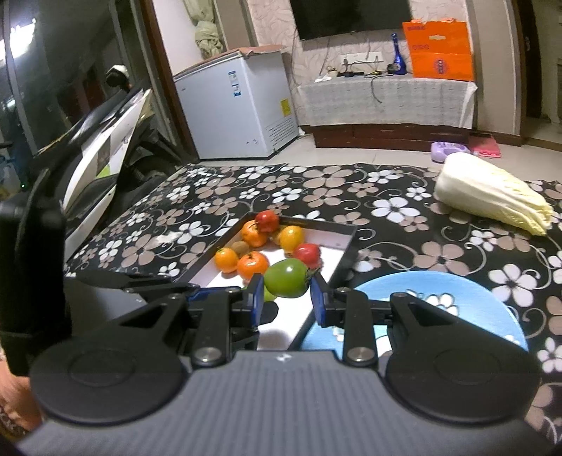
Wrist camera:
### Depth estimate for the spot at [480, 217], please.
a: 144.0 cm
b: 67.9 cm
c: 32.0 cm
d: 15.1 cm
c

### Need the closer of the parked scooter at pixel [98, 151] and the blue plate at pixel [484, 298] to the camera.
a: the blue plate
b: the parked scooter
a

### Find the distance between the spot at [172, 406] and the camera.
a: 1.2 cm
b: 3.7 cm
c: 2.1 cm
b

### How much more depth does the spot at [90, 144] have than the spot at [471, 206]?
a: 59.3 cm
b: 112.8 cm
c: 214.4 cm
a

